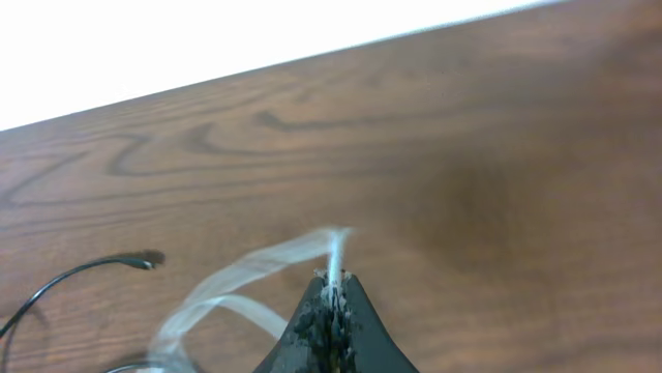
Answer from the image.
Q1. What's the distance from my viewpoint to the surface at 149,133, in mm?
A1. Approximately 363 millimeters.

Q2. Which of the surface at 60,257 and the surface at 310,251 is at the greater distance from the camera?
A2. The surface at 60,257.

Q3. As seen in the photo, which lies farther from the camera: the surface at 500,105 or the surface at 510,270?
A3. The surface at 500,105.

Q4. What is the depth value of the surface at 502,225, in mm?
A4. Approximately 249 millimeters.

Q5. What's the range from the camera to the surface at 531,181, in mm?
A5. Approximately 258 millimeters.

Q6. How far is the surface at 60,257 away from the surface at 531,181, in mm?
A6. Approximately 420 millimeters.

